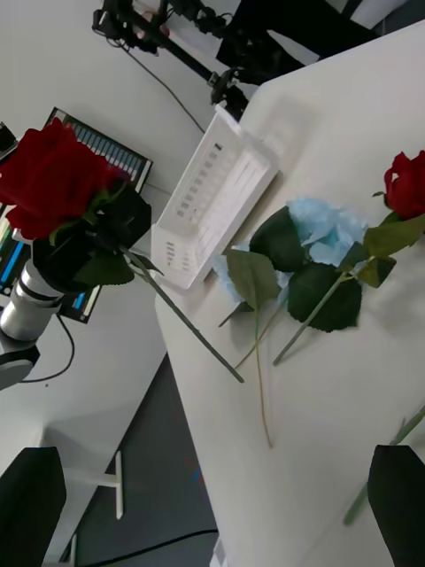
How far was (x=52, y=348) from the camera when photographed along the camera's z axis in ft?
8.221

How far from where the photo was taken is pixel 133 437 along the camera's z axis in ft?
9.615

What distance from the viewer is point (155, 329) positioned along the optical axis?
8.864ft

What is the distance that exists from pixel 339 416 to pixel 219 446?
237 mm

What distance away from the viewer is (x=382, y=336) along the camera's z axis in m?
0.353

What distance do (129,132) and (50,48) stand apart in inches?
22.46

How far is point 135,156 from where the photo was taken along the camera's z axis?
2132 mm

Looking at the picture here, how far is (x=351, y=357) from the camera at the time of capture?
376 millimetres

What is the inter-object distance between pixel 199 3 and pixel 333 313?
924mm

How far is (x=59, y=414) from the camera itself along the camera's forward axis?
108.69 inches

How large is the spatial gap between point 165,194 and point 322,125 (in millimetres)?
1825

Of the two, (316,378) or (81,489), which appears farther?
(81,489)

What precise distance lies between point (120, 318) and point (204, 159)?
1.885 meters

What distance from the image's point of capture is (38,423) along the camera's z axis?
2745mm

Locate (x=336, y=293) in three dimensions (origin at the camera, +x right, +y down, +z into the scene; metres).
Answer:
(0.148, 0.010, 0.402)

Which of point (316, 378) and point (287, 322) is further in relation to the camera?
point (287, 322)

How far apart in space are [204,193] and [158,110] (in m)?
1.480

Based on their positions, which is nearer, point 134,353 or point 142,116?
point 142,116

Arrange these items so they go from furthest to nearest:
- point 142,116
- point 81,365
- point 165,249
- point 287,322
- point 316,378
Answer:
1. point 81,365
2. point 142,116
3. point 165,249
4. point 287,322
5. point 316,378

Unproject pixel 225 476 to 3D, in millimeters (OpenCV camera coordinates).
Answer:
(25, 273, 493)

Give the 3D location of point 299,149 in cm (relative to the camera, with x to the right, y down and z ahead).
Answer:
(17.0, -25.1, 64.2)

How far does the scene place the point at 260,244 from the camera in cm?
46.4

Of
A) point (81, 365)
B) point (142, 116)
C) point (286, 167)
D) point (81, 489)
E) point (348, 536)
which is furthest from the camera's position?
point (81, 489)
